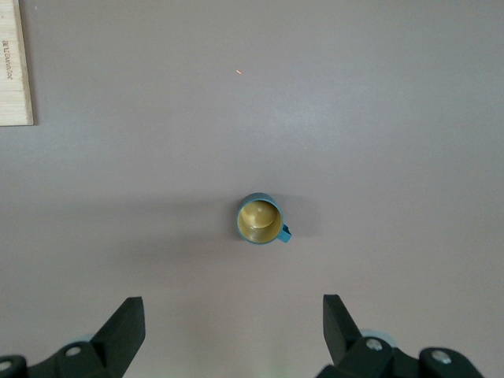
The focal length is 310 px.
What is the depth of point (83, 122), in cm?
60.0
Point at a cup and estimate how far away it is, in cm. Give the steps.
Position in the image: (260, 216)
Endpoints: (260, 193), (265, 243)
Span in pixels = sqrt((265 - 260)^2 + (243 - 193)^2) = 50 px
True span ≈ 9.4 cm
Depth = focal length * true span / span in pixels = 310 * 9.4 / 50 = 58.3 cm
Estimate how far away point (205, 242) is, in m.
0.629
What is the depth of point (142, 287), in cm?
64.5
